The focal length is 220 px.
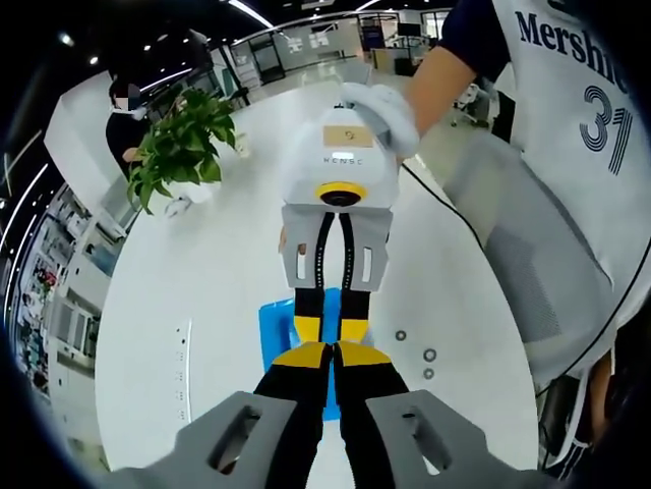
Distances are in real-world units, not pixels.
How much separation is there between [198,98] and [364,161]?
0.610m

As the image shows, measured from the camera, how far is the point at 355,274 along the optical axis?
159 mm

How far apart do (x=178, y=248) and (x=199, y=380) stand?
14.79 inches

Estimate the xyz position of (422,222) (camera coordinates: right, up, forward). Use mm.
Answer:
(175, 44, 374)

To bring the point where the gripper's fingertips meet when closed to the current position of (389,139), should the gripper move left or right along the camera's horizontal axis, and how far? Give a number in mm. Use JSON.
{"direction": "right", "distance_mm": 31}

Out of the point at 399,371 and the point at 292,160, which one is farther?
the point at 399,371

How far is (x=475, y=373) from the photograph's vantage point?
0.208 metres

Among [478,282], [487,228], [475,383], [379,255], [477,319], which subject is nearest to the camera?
[379,255]

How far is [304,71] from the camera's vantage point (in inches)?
187.43

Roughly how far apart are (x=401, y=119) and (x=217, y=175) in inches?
21.37

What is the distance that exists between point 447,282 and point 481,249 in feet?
0.336

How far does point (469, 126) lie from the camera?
1851 mm

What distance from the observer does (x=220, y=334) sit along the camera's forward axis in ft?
1.074

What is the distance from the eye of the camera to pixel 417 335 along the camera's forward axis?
0.266 meters

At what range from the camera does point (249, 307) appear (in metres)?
0.350

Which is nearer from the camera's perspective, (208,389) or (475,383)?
(475,383)

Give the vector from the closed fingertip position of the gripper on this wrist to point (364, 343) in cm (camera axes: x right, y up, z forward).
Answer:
(4.7, -7.9, 16.3)

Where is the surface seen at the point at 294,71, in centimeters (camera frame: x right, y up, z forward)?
(-103.0, 520.7, 480.8)

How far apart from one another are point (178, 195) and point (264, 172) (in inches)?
12.05

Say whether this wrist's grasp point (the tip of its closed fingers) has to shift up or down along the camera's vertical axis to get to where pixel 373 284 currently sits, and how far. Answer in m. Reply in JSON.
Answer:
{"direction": "up", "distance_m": 0.029}

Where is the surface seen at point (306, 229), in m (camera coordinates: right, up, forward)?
(-0.017, 0.012, 0.163)

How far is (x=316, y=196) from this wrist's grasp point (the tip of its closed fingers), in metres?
0.087

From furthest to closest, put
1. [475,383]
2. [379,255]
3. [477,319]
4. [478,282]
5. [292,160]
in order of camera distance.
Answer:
[478,282], [477,319], [475,383], [379,255], [292,160]

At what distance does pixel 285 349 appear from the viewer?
0.959 ft

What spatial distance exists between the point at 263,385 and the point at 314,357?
37 millimetres

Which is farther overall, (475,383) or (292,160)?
(475,383)

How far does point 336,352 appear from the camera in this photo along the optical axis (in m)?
0.110
